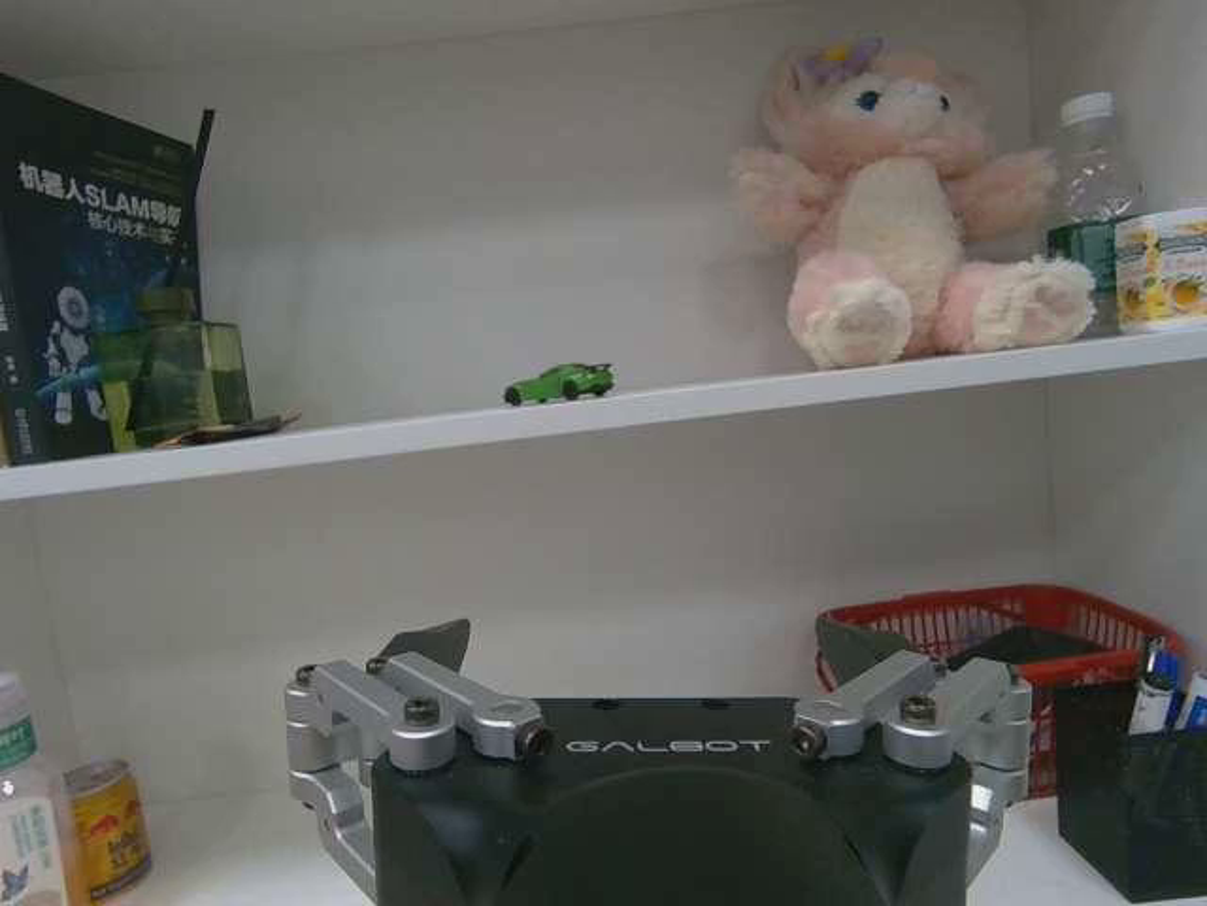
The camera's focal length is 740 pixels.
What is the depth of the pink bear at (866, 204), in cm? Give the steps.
Real span ≈ 22.5 cm
Opposite edges: (753, 220), (1054, 180)
Span in the image = √((1054 - 753)² + (220 - 180)²) = 304 px
Depth = focal length · real span / span in the image = 740 · 22.5 / 304 = 54.8 cm
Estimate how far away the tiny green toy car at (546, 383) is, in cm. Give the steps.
Real span ≈ 7.6 cm
Opposite edges: (509, 388), (612, 377)
Span in the image = √((612 - 509)² + (388 - 377)²) = 104 px
Depth = focal length · real span / span in the image = 740 · 7.6 / 104 = 54.1 cm
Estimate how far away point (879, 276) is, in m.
0.49
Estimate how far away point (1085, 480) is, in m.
0.66
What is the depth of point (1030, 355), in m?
0.46
